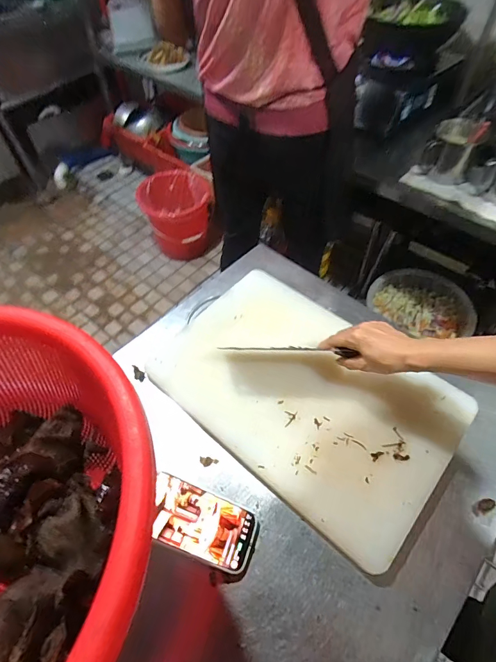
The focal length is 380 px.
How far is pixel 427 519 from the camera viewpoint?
49.9cm

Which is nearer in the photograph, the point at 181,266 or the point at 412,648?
the point at 412,648

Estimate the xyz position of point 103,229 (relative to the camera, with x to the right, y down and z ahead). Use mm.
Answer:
(-767, -539, 2000)

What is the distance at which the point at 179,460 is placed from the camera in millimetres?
554

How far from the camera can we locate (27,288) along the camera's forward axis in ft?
5.62

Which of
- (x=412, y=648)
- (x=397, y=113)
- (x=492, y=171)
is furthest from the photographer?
(x=397, y=113)

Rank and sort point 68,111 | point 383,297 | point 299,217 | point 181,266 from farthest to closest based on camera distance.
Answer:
1. point 68,111
2. point 181,266
3. point 299,217
4. point 383,297

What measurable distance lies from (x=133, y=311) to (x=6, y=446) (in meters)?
1.32

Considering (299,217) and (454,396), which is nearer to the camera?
(454,396)

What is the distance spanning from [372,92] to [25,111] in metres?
1.82

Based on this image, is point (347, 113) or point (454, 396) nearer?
point (454, 396)

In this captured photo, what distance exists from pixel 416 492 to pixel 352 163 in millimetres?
1113

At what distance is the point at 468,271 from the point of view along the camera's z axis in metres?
1.25

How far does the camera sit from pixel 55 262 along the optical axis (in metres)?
1.85

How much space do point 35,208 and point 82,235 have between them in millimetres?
396

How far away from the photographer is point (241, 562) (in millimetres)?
469

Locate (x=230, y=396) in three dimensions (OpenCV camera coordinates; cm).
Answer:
(-2.8, 10.2, 58.9)

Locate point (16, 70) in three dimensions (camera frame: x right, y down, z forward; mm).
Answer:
(-1109, -1244, 1804)

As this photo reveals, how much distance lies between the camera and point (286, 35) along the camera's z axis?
0.66 m

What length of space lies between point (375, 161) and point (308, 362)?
985 millimetres

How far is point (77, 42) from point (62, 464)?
2.13 metres

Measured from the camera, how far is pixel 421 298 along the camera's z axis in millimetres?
1425

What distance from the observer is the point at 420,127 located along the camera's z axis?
1.19 meters
